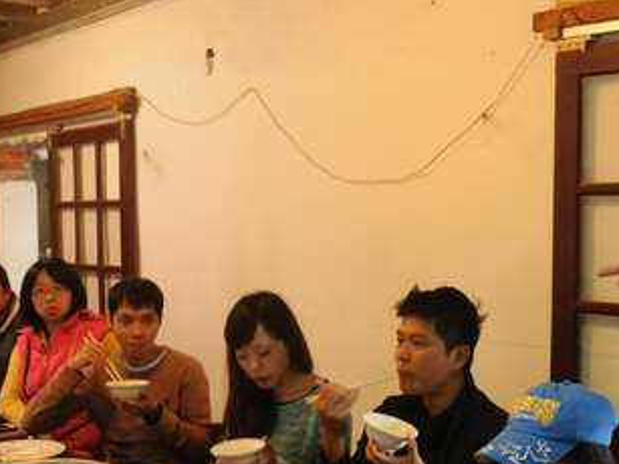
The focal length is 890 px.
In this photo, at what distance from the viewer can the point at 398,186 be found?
3.54 meters

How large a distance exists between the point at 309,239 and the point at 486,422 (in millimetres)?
1899

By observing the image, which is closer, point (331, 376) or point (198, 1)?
point (331, 376)

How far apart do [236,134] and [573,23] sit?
2.06m

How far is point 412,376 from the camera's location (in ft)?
7.51

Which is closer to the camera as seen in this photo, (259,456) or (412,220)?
(259,456)

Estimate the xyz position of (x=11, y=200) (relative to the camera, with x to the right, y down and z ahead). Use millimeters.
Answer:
(-2227, -222, 7148)

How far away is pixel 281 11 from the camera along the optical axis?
164 inches

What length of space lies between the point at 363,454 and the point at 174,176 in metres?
2.88

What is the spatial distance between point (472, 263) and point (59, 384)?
150 centimetres

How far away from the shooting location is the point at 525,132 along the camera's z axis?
301 cm

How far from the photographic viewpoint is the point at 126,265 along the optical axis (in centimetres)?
534

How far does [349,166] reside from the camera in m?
3.79

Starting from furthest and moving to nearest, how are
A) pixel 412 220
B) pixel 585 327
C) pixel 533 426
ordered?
1. pixel 412 220
2. pixel 585 327
3. pixel 533 426

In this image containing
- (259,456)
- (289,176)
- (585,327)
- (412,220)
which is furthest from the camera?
(289,176)

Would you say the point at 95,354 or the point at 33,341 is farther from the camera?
the point at 33,341

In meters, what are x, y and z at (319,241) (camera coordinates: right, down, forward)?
(0.05, 0.04, 3.96)

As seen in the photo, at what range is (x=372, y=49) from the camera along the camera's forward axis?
3666mm

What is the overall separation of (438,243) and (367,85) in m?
0.76

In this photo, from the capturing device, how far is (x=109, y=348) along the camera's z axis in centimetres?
328

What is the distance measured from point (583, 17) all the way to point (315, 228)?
63.6 inches

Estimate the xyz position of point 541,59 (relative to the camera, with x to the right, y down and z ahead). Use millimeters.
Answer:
(775, -578, 2956)

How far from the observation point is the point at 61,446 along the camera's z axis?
295cm
